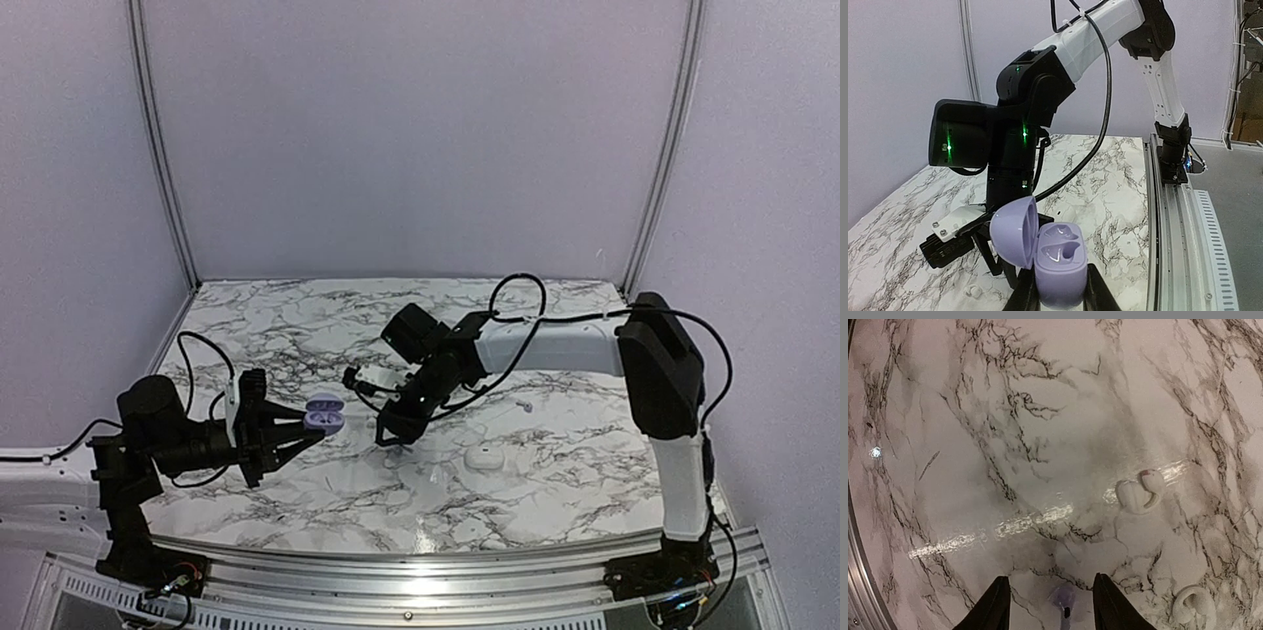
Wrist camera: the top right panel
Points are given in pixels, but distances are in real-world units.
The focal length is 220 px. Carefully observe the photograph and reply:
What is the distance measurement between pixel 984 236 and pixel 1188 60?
0.745m

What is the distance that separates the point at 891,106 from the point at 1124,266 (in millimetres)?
741

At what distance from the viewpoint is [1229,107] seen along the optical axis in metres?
0.590

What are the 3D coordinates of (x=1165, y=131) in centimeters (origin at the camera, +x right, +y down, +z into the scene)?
(25.6, -7.0, 48.6)

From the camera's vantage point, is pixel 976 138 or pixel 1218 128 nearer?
pixel 976 138

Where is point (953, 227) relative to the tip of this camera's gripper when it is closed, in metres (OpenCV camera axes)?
(-0.108, 0.014, 0.103)

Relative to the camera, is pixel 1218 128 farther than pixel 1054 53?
Yes

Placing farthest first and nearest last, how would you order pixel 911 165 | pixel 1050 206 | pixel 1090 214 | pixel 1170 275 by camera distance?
pixel 911 165 > pixel 1050 206 > pixel 1090 214 > pixel 1170 275

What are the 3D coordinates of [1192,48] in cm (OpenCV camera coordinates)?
(43.4, -36.2, 56.0)

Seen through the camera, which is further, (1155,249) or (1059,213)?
(1059,213)

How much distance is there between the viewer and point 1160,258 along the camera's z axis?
306 mm

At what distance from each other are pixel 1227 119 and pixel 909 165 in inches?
43.68

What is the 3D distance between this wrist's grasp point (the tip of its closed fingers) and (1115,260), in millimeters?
264

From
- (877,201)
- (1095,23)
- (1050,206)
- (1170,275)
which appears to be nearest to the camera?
(1095,23)

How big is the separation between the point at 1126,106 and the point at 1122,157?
0.227m

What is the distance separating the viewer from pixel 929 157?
18.8 centimetres

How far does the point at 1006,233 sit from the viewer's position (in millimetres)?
80

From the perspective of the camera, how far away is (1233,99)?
1.865 ft

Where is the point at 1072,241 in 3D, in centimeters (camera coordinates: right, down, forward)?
(0.5, 3.4, 8.6)

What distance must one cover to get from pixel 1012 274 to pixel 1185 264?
268mm

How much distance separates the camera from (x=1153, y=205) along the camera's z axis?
1.376ft

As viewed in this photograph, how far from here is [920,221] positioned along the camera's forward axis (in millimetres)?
425

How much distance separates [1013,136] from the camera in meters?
0.223

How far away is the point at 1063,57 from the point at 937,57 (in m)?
0.699

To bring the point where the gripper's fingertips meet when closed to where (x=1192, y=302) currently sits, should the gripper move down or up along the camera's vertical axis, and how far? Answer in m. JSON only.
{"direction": "down", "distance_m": 0.150}

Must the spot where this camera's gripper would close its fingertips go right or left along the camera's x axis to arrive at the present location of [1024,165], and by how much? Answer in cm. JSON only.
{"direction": "left", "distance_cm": 3.9}

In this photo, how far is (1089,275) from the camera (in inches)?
3.10
